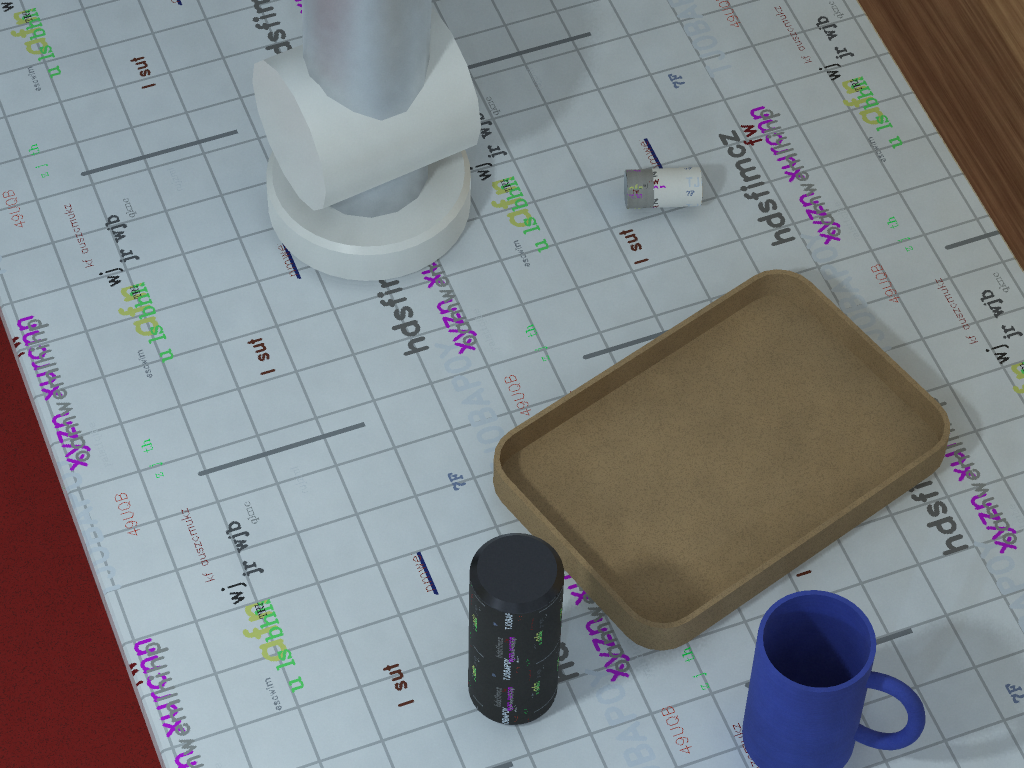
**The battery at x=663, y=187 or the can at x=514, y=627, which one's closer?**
The can

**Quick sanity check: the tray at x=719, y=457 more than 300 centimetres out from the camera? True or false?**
False

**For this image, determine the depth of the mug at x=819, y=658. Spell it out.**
One hundred seventy-four centimetres

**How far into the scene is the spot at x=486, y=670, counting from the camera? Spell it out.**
One hundred seventy-one centimetres

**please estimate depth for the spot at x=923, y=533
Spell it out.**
One hundred eighty-four centimetres

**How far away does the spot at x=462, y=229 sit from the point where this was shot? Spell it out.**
One hundred ninety-seven centimetres

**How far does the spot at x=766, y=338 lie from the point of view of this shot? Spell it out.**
One hundred ninety-two centimetres

